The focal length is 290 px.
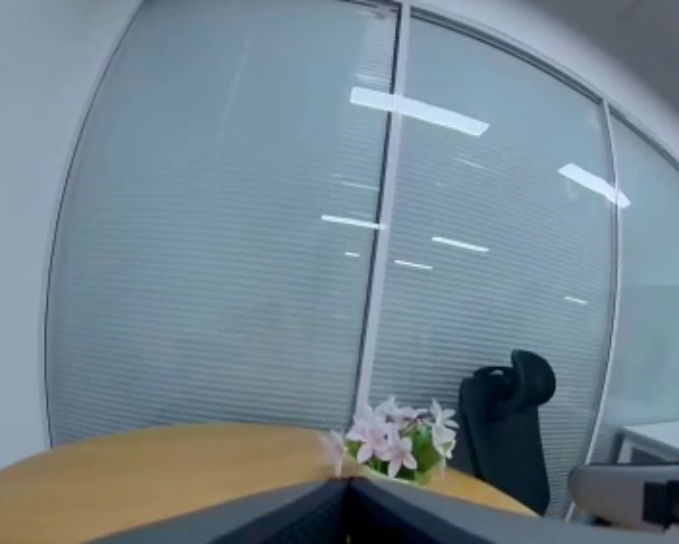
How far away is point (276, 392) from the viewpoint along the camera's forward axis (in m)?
0.771

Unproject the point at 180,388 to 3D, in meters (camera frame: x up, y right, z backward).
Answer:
(-0.321, -0.469, -0.737)

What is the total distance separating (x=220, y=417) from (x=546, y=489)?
3.498ft

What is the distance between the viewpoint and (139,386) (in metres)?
0.721

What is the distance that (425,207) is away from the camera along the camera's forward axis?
0.910 m

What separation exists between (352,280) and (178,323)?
0.517m

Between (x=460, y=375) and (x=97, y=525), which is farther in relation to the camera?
(x=460, y=375)

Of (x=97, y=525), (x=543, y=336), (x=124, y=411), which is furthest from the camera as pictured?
(x=543, y=336)

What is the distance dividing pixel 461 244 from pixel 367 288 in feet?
1.138

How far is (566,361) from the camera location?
914mm

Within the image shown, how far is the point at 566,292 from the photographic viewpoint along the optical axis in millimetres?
951

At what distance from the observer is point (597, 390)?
919 mm

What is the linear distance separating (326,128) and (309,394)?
813 mm

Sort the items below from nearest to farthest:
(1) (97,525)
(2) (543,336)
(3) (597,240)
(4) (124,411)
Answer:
(1) (97,525) < (4) (124,411) < (2) (543,336) < (3) (597,240)

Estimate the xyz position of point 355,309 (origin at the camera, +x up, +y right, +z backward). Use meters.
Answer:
(-0.108, 0.048, -0.837)

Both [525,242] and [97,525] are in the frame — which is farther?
[525,242]

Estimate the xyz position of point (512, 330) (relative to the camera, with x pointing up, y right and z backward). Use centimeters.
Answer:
(-18.0, 59.3, -89.5)

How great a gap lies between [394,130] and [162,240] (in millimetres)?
783

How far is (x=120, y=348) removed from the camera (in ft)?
2.403

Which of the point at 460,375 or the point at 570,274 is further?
the point at 570,274

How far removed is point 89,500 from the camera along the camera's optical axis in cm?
25.9

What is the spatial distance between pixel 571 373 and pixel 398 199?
941 mm

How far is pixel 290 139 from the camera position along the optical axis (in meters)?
0.884
